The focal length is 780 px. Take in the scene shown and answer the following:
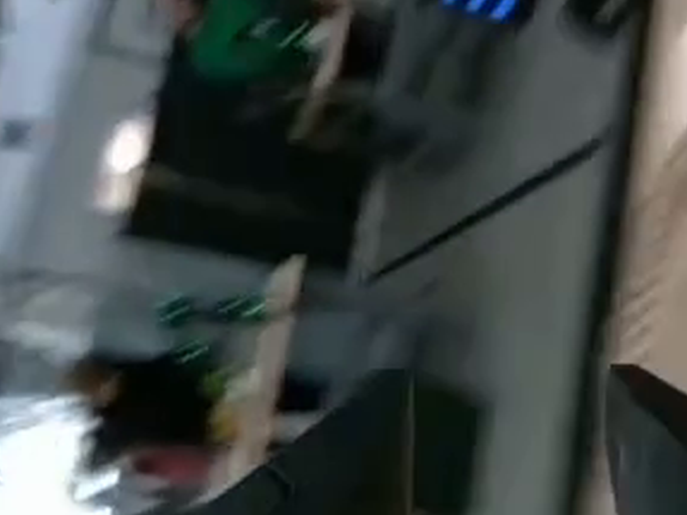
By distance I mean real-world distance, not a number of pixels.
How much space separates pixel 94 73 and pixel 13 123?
1.475ft

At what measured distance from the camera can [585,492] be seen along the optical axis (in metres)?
0.487

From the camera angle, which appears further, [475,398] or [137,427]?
[137,427]

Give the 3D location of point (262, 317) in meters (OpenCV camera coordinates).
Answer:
(-0.315, 0.241, 3.170)

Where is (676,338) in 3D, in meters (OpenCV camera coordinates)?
(0.198, 0.049, 0.440)

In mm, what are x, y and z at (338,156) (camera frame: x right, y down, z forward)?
(-14, -528, 4150)

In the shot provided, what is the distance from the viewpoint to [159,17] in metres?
4.061

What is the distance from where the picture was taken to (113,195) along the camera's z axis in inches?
157.28

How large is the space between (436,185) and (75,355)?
1966 mm

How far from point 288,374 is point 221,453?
0.484 meters

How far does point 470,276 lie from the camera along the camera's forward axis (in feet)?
10.850

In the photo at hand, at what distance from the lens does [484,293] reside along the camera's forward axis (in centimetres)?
310.4

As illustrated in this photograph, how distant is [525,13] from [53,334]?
8.777 ft

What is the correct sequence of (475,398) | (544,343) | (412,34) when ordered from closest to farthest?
(544,343) → (475,398) → (412,34)

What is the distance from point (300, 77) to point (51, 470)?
7.187 ft

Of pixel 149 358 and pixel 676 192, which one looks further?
pixel 149 358

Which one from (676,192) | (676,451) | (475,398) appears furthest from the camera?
(475,398)

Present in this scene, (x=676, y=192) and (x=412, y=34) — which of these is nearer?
(x=676, y=192)

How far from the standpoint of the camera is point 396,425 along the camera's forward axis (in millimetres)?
88

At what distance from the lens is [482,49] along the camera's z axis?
367.3 cm

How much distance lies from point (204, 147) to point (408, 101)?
1.137m

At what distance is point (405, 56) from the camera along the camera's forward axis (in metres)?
3.604

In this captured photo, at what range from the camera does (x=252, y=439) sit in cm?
280.9
